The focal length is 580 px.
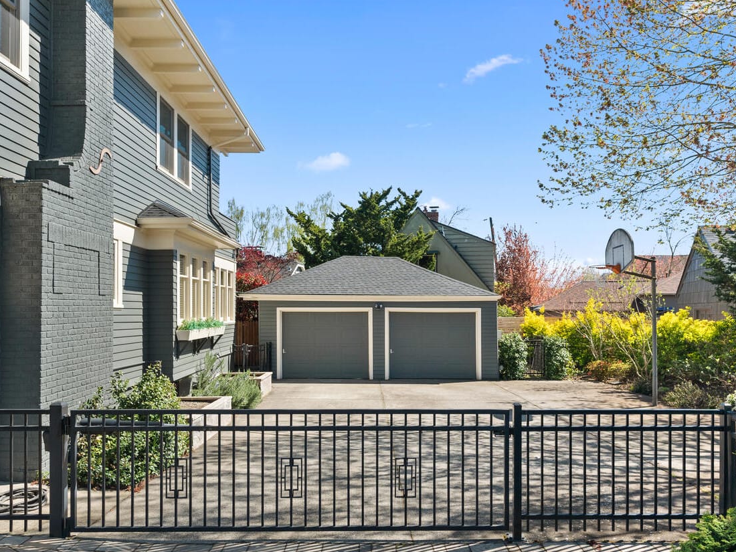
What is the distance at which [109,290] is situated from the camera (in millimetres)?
8720

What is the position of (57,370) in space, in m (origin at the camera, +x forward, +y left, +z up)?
(7.10, 3.78, -1.15)

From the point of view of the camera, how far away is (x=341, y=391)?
50.4 feet

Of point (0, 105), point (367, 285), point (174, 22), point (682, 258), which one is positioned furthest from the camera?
point (682, 258)

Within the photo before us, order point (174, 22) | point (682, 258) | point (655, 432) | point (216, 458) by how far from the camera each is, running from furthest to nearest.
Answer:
1. point (682, 258)
2. point (174, 22)
3. point (216, 458)
4. point (655, 432)

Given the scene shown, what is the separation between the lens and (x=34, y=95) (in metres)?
7.45

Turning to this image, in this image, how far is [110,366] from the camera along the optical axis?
8.72 metres

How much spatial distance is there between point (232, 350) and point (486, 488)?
11.4 m

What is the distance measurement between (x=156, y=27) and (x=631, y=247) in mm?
11595

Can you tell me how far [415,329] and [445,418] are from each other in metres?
7.30

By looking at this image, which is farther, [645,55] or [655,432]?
[645,55]

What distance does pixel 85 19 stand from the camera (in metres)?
7.83

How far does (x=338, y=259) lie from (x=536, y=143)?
12.4 metres

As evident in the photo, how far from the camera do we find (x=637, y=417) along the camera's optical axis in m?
10.1

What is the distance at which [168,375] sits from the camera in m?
10.7

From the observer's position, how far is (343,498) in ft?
20.6

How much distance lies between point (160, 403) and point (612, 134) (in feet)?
26.7

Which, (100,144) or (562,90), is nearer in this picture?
(100,144)

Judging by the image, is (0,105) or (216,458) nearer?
(0,105)

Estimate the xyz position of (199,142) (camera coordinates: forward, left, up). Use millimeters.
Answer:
(14759, 4301, 3406)

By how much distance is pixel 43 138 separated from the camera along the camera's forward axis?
7.71 metres

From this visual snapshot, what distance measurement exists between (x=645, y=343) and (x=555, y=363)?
3.68m

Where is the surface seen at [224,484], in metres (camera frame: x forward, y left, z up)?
(6.85, 1.68, -2.45)
